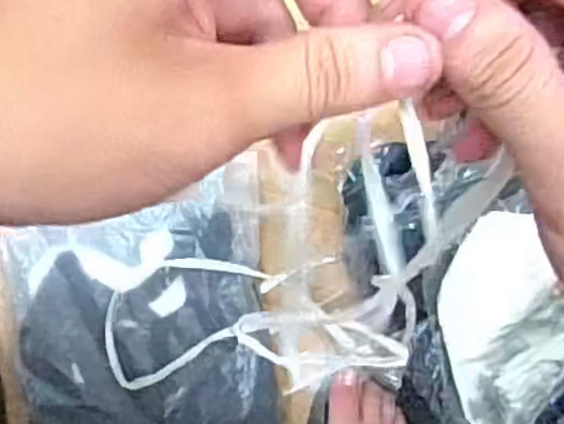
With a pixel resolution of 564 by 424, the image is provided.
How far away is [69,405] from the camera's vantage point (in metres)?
0.63

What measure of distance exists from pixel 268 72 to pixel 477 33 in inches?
2.03

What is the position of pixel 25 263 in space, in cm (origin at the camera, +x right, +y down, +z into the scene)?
(-21.4, 4.2, 63.7)

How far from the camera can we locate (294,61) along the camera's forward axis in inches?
7.18

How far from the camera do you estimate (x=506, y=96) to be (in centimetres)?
19.2

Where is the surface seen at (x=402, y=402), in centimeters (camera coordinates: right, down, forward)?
(10.6, 16.9, 69.4)

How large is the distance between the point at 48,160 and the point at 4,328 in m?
0.56

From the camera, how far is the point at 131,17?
0.540ft

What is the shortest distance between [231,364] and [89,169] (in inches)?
19.97

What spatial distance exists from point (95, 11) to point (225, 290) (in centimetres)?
51.0

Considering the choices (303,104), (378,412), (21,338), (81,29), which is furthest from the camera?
(378,412)

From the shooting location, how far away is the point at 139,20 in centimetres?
16.5

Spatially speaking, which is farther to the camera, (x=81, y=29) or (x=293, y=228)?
(x=293, y=228)

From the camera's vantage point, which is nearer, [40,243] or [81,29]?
[81,29]

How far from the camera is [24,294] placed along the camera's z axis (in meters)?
0.64

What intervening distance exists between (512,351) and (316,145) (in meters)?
0.24

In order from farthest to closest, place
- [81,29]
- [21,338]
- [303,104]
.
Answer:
[21,338]
[303,104]
[81,29]

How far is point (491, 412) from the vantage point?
69.3cm

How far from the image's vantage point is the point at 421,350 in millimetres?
674

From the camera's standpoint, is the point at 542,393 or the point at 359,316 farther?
the point at 359,316

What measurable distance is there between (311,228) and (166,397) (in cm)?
20.4

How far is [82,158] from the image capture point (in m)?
0.16

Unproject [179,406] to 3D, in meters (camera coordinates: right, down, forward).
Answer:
(-0.085, 0.162, 0.639)
